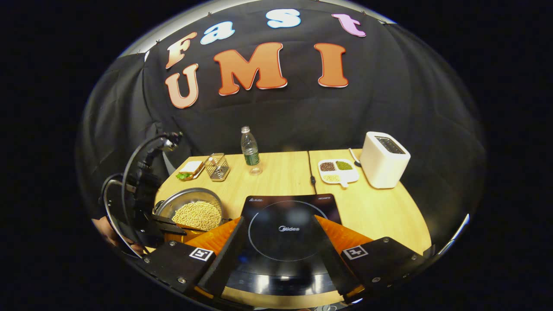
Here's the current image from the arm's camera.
The surface at (357, 128) lies at roughly 63.2 centimeters from the camera.
The distance from the camera to the surface at (166, 125) exceeds that to the surface at (324, 202) by 38.4 centimeters.
The estimated depth of the surface at (351, 181) from the camera is 44.8 centimeters.
From where the picture was taken, the surface at (313, 183) is about 47.6 centimeters away.
The distance from the camera to the surface at (278, 69) is 49.8 centimeters.
The z-distance from the camera to the surface at (297, 87) is 55.0 centimeters.
